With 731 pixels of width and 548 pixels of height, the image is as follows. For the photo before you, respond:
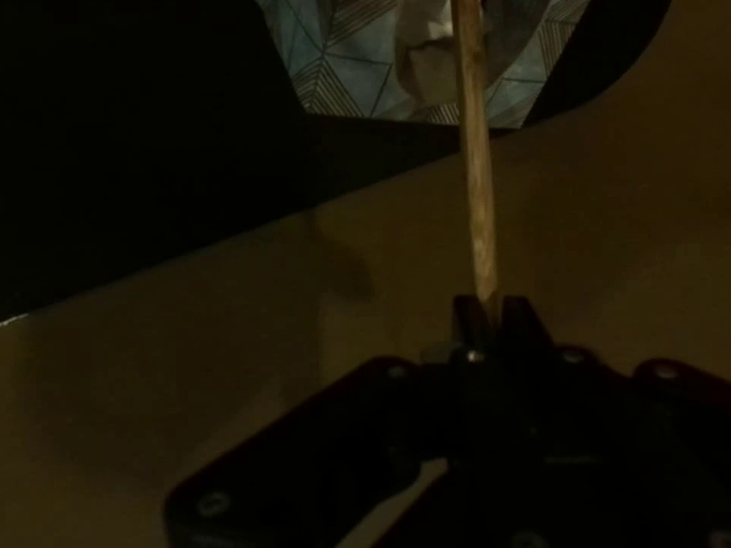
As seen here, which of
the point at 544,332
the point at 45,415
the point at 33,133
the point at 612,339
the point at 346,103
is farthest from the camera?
the point at 45,415

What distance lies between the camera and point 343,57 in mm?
205

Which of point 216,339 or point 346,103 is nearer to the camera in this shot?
point 346,103

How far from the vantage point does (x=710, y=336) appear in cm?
34.8

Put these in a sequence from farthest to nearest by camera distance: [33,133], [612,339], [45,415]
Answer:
[45,415], [612,339], [33,133]

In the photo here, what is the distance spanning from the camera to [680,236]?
38.6 centimetres

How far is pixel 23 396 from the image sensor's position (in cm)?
40.0

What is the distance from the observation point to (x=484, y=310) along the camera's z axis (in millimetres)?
158

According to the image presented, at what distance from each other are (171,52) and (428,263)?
0.703 ft

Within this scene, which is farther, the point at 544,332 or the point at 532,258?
the point at 532,258

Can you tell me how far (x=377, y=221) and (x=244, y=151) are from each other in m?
0.112

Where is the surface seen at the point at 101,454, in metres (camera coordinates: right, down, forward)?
(-0.173, 0.119, 0.375)

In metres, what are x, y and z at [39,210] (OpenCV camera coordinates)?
(-0.205, -0.040, 0.360)

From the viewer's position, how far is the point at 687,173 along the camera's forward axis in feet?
1.337

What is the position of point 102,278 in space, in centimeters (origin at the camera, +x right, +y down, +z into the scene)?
(-19.3, 0.4, 42.0)

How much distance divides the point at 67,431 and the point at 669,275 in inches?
16.62

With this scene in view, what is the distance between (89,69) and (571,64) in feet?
1.067

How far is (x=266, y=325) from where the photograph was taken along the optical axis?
402mm

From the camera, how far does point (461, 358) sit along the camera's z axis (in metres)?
0.127

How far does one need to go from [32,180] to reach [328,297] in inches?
7.79

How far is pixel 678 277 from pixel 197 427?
1.109ft

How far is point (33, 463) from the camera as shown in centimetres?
38.0

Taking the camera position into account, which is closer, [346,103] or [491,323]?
[491,323]
